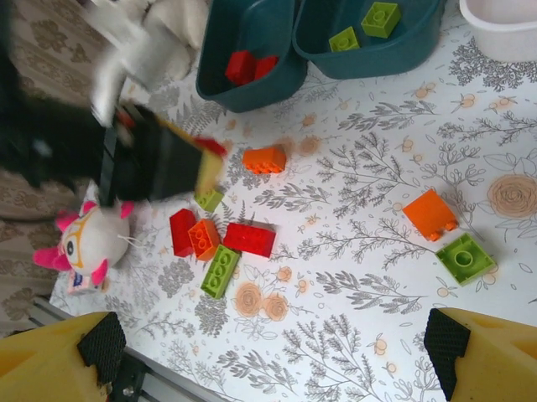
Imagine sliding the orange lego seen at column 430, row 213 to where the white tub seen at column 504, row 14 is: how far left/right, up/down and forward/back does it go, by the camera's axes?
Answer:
right 0.09m, up 0.20m, forward 0.04m
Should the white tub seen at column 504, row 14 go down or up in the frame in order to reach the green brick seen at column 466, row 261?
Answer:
down
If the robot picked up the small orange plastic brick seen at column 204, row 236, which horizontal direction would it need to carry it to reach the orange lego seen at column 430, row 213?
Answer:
right
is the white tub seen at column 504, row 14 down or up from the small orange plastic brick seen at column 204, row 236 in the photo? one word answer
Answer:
up
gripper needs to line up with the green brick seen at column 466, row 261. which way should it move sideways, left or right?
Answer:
right
